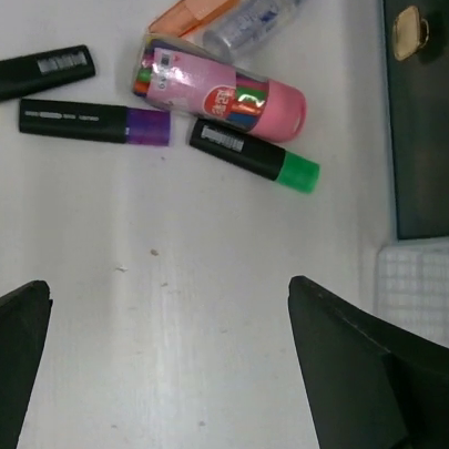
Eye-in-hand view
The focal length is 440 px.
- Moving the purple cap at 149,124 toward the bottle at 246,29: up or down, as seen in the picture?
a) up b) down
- a)
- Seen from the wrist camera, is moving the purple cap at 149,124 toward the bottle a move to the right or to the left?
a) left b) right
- b)
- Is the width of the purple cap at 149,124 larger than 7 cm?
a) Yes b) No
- b)
